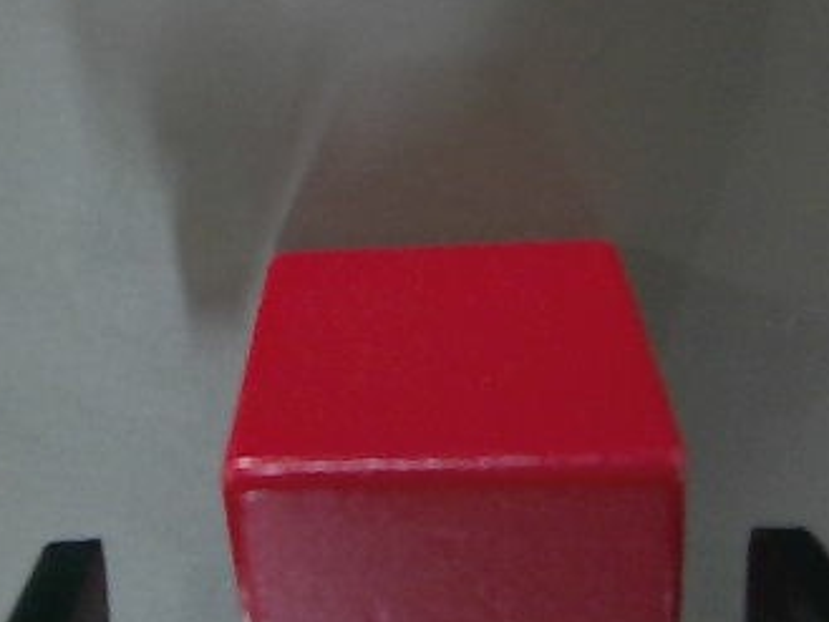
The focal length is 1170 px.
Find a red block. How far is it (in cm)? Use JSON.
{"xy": [454, 477], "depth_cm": 12.2}
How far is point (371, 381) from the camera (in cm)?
13.8
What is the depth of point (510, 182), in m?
0.164
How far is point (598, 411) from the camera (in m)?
0.129
